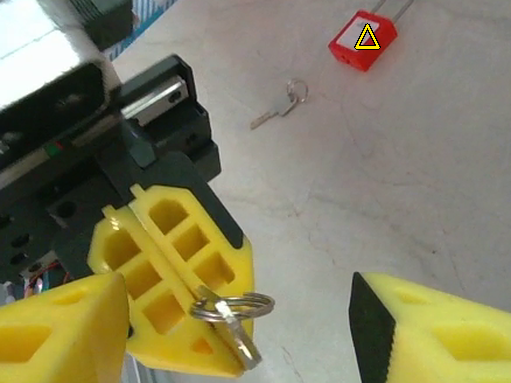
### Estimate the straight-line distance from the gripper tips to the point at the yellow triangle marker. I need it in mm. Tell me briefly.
roughly 333 mm

